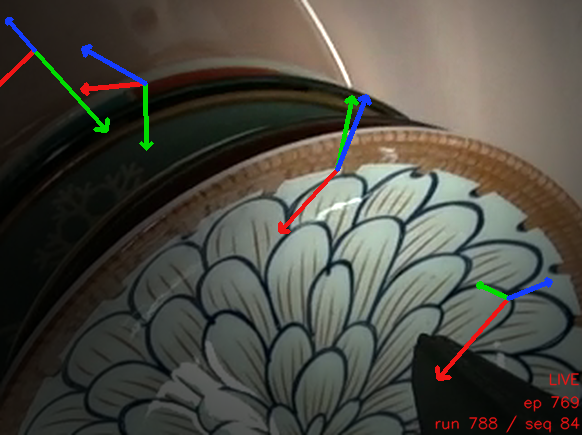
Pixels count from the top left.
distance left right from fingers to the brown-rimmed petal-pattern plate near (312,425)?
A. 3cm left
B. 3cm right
B. 3cm right
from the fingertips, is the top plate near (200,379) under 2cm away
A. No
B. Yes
A. No
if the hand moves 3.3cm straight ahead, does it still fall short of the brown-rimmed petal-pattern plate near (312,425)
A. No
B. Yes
A. No
